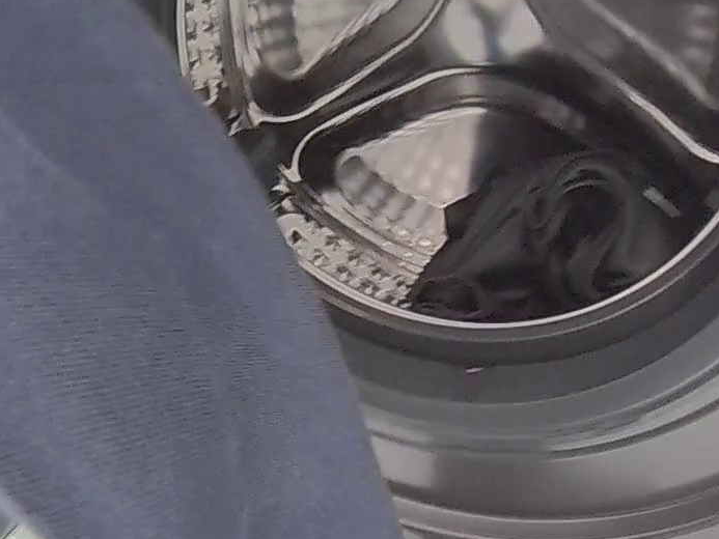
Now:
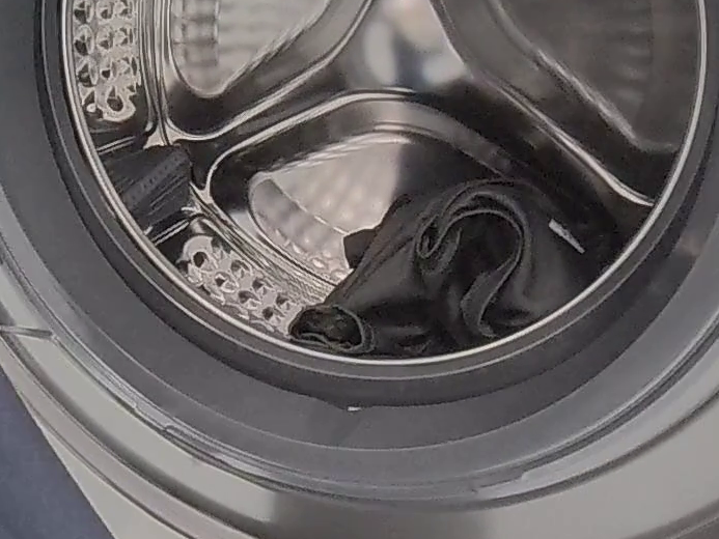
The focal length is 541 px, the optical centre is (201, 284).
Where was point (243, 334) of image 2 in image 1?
[359, 305]
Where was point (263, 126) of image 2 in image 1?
[348, 105]
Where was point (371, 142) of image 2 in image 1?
[453, 115]
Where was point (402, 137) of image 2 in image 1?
[481, 107]
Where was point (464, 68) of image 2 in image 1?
[542, 38]
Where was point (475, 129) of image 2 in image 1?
[552, 94]
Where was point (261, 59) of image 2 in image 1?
[343, 40]
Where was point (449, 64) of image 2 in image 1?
[526, 34]
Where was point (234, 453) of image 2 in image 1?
[373, 415]
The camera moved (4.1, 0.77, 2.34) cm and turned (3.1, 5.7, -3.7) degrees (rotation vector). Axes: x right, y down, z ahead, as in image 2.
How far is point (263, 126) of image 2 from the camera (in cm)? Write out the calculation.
Match in image 1: (348, 105)
Lens distortion: too large to triangulate
Depth by eye ≈ 47.9 cm
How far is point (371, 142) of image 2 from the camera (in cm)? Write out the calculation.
Match in image 1: (453, 115)
Lens distortion: too large to triangulate
Depth by eye ≈ 43.2 cm
